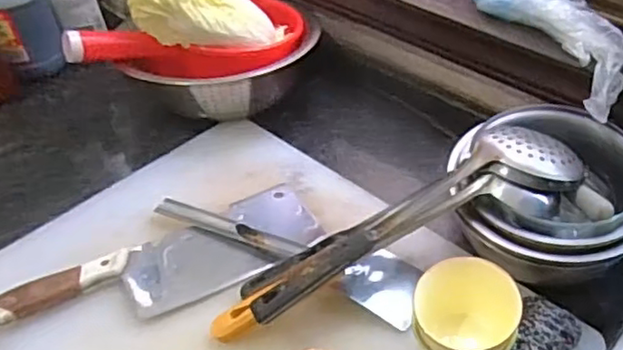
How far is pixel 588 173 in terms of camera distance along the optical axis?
635mm

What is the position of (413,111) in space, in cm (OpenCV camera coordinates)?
(13.9, -8.7, 85.5)

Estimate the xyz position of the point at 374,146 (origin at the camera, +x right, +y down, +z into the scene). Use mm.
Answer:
(84, -37, 819)

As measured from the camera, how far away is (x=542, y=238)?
576 mm

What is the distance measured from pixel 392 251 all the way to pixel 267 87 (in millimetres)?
315

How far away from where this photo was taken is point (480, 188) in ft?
1.894

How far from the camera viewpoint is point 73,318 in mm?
644

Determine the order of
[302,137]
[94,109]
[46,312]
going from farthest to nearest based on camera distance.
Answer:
[94,109]
[302,137]
[46,312]

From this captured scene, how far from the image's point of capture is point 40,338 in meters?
0.636

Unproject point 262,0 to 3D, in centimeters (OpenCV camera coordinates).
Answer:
(-6.0, -23.5, 88.8)

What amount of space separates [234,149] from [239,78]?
3.60 inches

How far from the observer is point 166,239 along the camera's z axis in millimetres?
692

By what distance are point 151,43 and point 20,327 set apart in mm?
347

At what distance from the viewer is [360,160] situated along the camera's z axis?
798 millimetres

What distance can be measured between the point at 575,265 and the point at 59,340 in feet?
1.560

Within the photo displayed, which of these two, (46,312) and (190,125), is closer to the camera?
(46,312)

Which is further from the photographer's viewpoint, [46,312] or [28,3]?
[28,3]

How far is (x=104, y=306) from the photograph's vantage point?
2.126ft

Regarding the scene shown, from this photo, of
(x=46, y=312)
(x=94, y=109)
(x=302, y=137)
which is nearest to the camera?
(x=46, y=312)

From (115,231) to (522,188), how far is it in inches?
16.48

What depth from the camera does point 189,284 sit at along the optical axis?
64.4cm

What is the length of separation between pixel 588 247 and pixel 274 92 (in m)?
0.464
